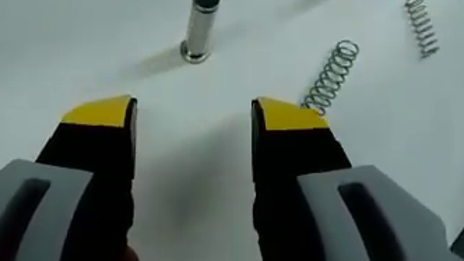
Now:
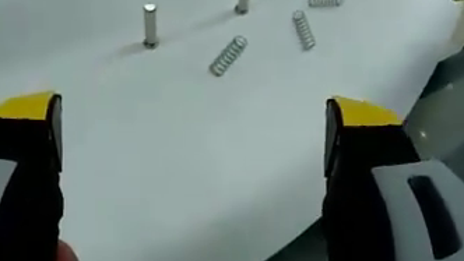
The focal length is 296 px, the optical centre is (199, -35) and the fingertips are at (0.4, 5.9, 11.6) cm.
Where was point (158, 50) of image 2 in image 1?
[210, 62]
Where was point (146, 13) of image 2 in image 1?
[197, 7]
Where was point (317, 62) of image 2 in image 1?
[440, 78]
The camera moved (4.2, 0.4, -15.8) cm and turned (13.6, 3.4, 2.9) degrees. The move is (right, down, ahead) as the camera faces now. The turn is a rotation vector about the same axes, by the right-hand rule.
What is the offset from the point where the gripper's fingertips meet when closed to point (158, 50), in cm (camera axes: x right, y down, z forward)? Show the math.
Same point in image 1: (210, 62)
Lens distortion: small
Without the rotation = (210, 62) rotated by (-13.6, -3.4, -2.9) degrees = (200, 148)
Parallax in y = 148 - 50 = 98 px
Pixels from centre = 148 - (-35) = 183 px
Depth = (focal length * move down - pixels from centre * move ahead) / parallax = (296 * 0.4 - 183 * (-15.8)) / 98 = (118.4 - (-2891.4)) / 98 = 3009.8 / 98 = 30.7 cm
Right of the camera ≈ -4.4 cm
Down from the camera ≈ 9.2 cm
From the fingertips = (right, down, depth) - fingertips = (-4.4, 9.2, 30.7) - (0.4, 5.9, 11.6) = (-4.8, 3.3, 19.1) cm
Between the fingers? no
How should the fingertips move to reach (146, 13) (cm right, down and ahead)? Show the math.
Same point in image 1: (197, 7)
Lens distortion: small
Without the rotation = (197, 7) rotated by (-13.6, -3.4, -2.9) degrees = (183, 83)
Parallax in y = 83 - 13 = 70 px
Pixels from centre = 83 - (-35) = 118 px
Depth = (focal length * move down - pixels from centre * move ahead) / parallax = (296 * 0.4 - 118 * (-15.8)) / 70 = (118.4 - (-1864.4)) / 70 = 1982.8 / 70 = 28.3 cm
Right of the camera ≈ -5.2 cm
Down from the camera ≈ 4.7 cm
From the fingertips = (right, down, depth) - fingertips = (-5.2, 4.7, 28.3) - (0.4, 5.9, 11.6) = (-5.6, -1.2, 16.7) cm
Between the fingers? no
